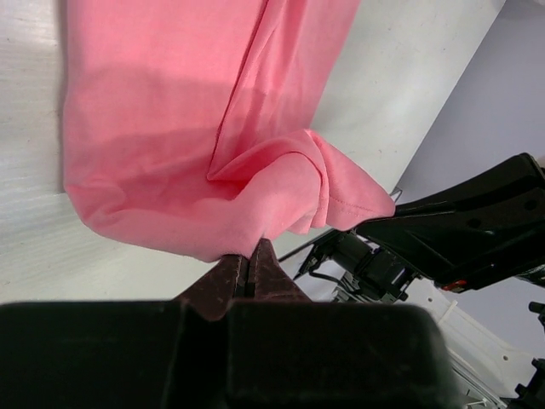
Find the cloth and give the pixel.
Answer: (170, 129)
